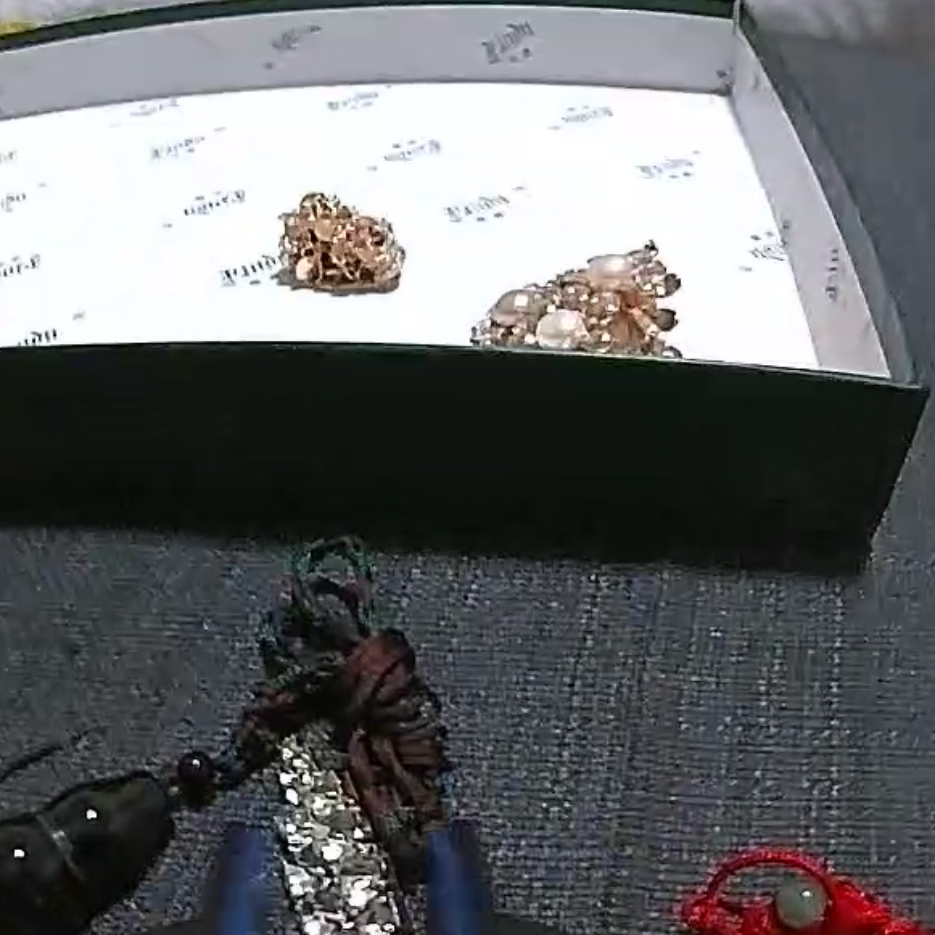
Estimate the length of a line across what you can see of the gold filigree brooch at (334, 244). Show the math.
Real span: about 2.9 cm
Endpoints: (280, 238), (406, 252)
Span in the image = sqrt((406 - 280)^2 + (252 - 238)^2) = 127 px
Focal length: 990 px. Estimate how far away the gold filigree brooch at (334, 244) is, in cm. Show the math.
Depth = focal length * real span / span in the image = 990 * 2.9 / 127 = 22.6 cm
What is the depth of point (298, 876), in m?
0.128
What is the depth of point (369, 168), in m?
0.258
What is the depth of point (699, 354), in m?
0.191
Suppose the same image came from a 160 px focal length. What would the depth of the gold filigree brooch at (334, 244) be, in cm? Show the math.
Depth = focal length * real span / span in the image = 160 * 2.9 / 127 = 3.7 cm
